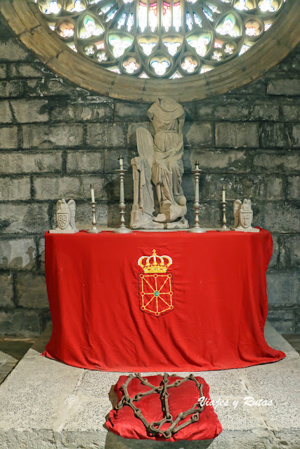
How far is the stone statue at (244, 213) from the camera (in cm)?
332.1
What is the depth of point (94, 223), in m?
3.398
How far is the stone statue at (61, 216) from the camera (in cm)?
332.2
